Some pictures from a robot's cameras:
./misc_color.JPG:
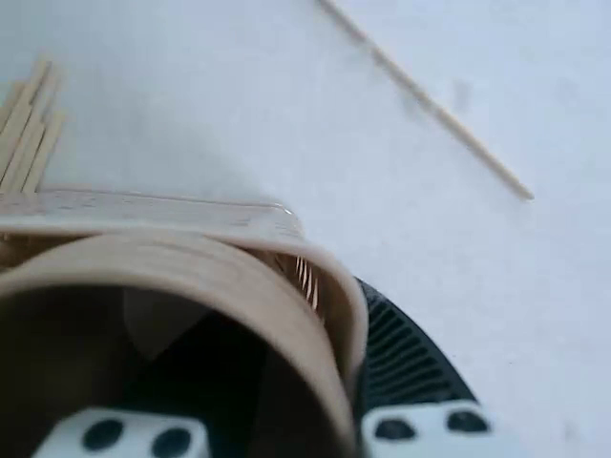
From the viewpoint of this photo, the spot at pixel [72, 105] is 19.4 centimeters away.
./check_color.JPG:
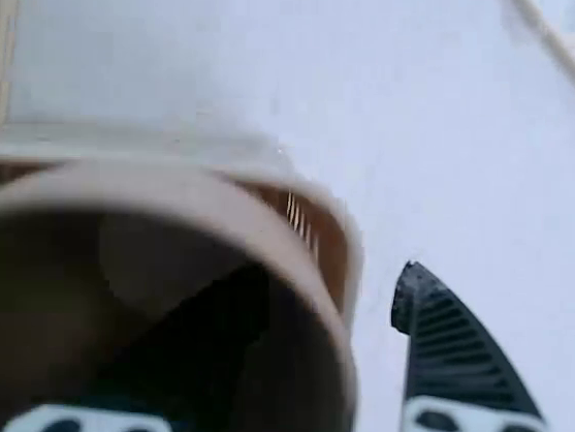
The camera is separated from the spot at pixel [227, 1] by 23.1 centimeters.
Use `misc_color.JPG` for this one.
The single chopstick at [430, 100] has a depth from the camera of 20.5 centimeters.
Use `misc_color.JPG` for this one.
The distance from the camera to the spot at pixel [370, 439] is 7.4 centimeters.
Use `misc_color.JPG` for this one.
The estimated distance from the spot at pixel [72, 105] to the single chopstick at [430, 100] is 16.4 centimeters.
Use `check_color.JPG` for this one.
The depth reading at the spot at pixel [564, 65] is 24.6 centimeters.
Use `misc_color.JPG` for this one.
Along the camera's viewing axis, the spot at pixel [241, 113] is 20.0 centimeters out.
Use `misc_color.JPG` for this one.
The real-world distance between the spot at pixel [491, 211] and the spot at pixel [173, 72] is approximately 16.7 centimeters.
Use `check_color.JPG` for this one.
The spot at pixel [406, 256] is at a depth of 25.8 centimeters.
